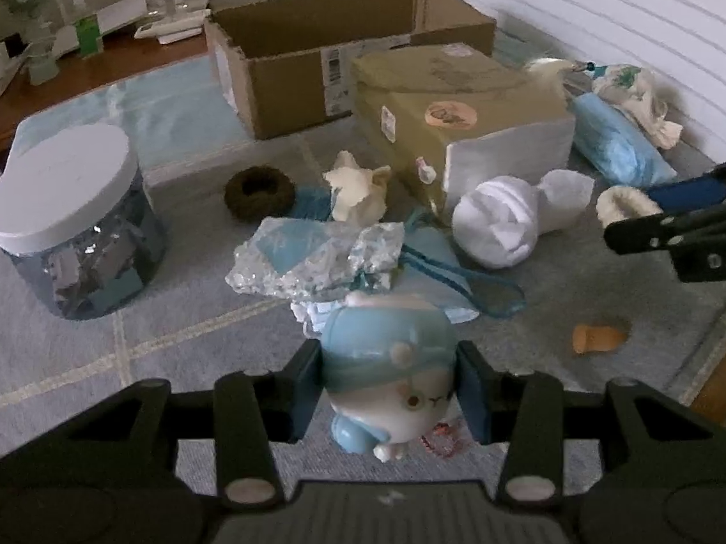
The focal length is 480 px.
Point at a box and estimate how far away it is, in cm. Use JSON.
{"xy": [454, 119], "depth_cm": 25.5}
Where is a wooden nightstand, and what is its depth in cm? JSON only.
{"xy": [127, 55], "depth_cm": 65.2}
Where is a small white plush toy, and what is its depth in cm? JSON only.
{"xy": [358, 191], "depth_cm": 25.3}
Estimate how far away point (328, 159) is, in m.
0.33
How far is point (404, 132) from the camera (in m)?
0.28
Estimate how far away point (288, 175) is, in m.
0.32
